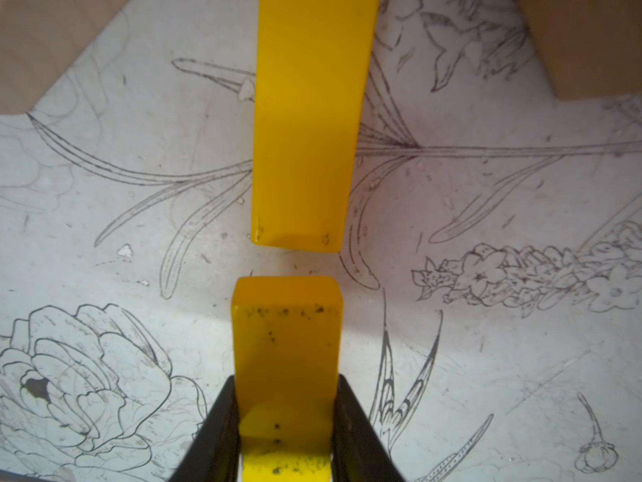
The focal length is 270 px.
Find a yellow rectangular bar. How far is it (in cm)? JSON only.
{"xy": [314, 36], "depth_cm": 7.0}
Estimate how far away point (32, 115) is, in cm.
9.4
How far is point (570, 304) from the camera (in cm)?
10.8
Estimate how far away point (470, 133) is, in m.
0.089
